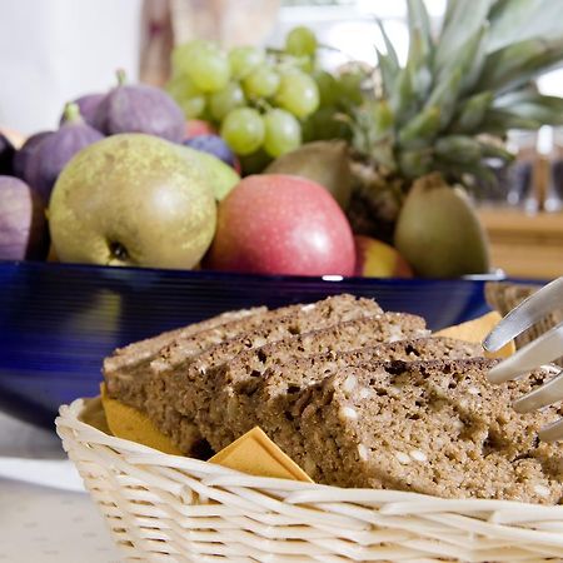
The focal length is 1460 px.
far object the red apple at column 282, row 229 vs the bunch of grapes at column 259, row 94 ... bunch of grapes
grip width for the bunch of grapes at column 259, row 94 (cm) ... 11.1
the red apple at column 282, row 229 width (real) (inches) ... 2.7
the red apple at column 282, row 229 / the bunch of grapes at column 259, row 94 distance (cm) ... 20.1
